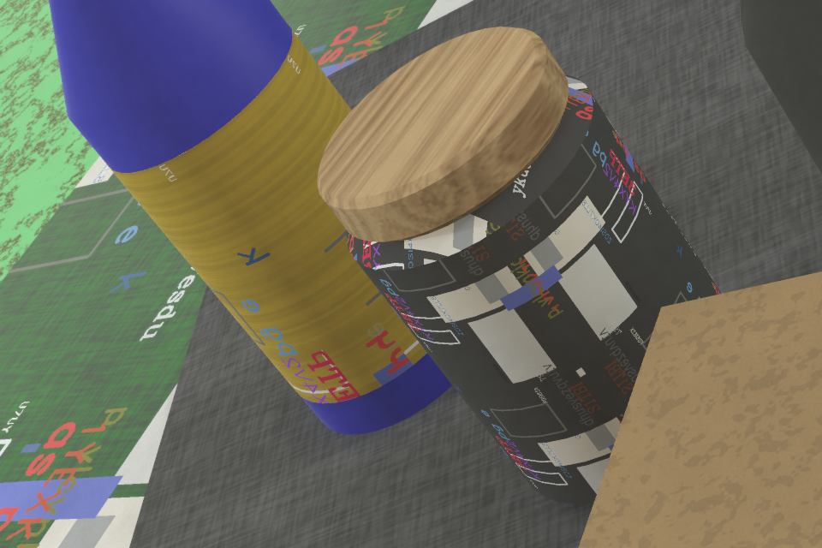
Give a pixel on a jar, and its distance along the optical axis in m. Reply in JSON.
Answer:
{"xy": [513, 244], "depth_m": 0.447}

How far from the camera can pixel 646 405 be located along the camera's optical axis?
1.375 feet

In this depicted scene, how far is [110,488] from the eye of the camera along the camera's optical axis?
66.9 centimetres

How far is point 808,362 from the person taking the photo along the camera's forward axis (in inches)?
15.68

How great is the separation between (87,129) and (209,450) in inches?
5.77

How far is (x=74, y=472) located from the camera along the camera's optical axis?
2.275ft

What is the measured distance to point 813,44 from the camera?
9.15 inches

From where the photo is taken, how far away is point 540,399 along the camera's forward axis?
0.473m

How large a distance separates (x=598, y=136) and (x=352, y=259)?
12.4 centimetres

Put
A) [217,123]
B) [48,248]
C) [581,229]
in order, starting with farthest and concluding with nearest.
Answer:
[48,248] → [217,123] → [581,229]

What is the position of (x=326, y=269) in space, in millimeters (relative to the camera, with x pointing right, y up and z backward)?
(-25, 1, -560)

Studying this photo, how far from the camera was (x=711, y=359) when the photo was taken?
0.418 metres

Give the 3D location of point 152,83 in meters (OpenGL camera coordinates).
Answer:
(-0.073, 0.054, -0.526)

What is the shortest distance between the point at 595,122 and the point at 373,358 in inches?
5.66

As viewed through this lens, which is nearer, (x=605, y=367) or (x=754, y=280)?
(x=605, y=367)

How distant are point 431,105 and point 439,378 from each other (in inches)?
5.52

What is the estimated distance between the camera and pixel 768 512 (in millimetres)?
371

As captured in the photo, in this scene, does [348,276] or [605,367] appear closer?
[605,367]
